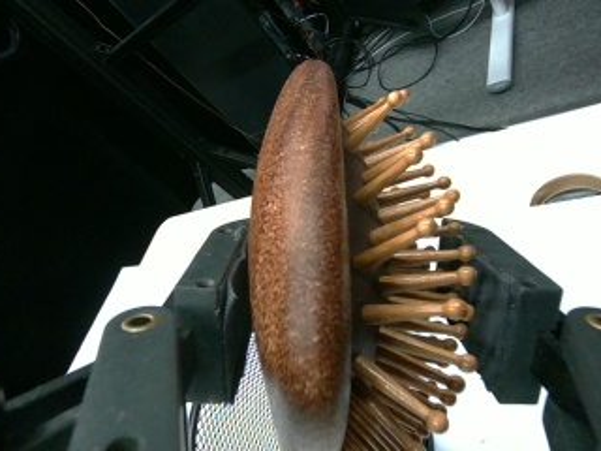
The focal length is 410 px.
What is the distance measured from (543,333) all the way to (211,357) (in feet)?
0.201

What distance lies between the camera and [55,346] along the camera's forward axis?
1195 millimetres

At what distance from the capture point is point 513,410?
0.665ft

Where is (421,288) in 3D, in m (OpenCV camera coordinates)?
(0.025, 0.013, 0.084)

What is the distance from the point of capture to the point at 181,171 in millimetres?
1639

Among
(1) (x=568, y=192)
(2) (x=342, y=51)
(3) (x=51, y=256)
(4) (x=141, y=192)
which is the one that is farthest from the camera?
(2) (x=342, y=51)

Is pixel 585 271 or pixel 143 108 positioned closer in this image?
pixel 585 271

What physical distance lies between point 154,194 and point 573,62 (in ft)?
4.616

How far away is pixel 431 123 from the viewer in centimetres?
129.5

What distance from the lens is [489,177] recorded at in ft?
1.033

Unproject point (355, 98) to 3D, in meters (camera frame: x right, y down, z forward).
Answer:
(0.223, -0.510, 1.632)

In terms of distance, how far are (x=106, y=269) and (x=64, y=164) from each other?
35.6 cm

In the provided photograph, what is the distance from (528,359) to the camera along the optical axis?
0.074 meters

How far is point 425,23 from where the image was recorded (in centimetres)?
153.9

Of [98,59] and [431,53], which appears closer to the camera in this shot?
[98,59]

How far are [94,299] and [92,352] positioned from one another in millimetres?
898

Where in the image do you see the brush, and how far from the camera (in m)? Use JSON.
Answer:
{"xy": [303, 245], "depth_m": 0.064}

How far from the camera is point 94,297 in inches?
51.52
